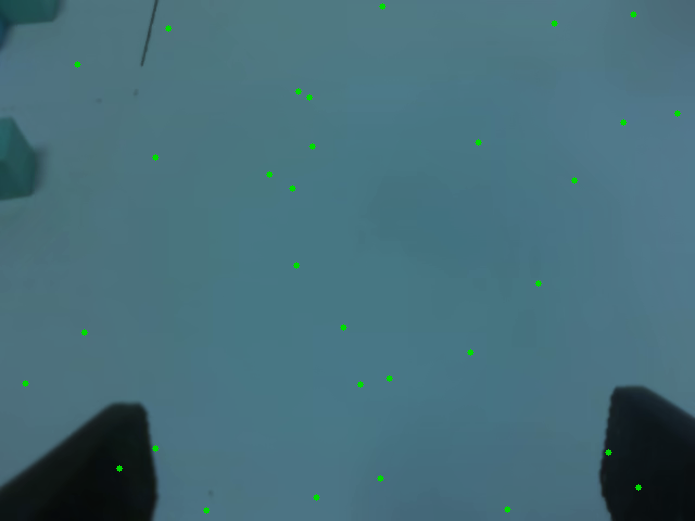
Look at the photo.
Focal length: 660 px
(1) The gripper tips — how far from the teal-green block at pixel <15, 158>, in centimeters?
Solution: 42.5cm.
